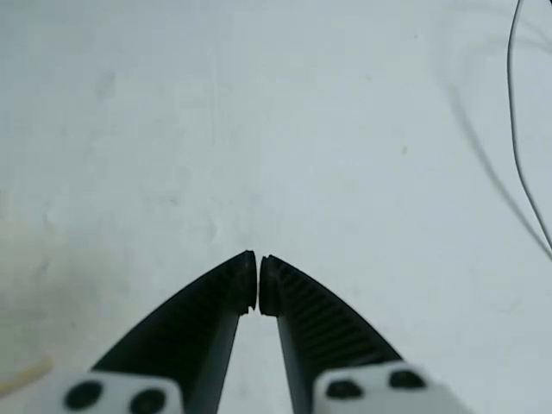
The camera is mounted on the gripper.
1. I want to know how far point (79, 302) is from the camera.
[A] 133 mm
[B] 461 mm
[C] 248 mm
[C] 248 mm
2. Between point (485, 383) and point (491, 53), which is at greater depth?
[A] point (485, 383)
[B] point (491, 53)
[B] point (491, 53)
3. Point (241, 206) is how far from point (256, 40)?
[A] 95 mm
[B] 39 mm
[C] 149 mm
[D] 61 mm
[C] 149 mm
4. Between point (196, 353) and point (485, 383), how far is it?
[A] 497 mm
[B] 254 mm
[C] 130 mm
[B] 254 mm
